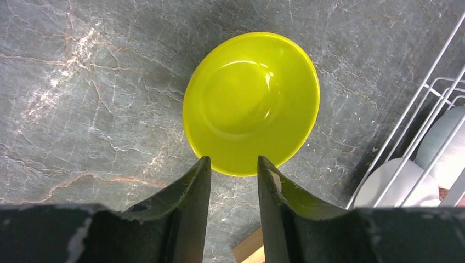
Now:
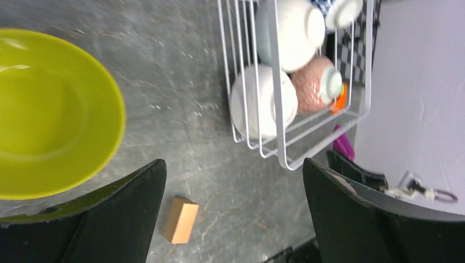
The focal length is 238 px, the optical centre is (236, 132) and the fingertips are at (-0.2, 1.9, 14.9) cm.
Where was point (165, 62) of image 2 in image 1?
[338, 113]
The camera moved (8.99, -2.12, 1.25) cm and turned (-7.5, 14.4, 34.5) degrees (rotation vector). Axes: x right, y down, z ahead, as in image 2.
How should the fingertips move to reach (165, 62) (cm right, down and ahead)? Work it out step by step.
Match in image 1: (338, 113)
Lens distortion: small
Without the rotation = (338, 113) rotated by (7.5, -14.4, -34.5) degrees = (242, 49)
Disparity in x = 242 - 165 = 77 px
Pixels from centre = 242 - 236 = 6 px
Depth = (focal length × move right - pixels from centre × move ahead) / disparity = (238 × 8.99 - 6 × 1.25) / 77 = (2139.62 - 7.5) / 77 = 2132.12 / 77 = 27.7 cm
Right of the camera = (x - centre x) × depth / focal length = (165 - 236) × 27.7 / 238 = -8.3 cm
Down from the camera = (y - centre y) × depth / focal length = (62 - 132) × 27.7 / 238 = -8.1 cm
From the fingertips = (right, down, depth) - fingertips = (-8.3, -8.1, 27.7) - (-0.2, 1.9, 14.9) = (-8.1, -10.0, 12.8) cm
Between the fingers? no
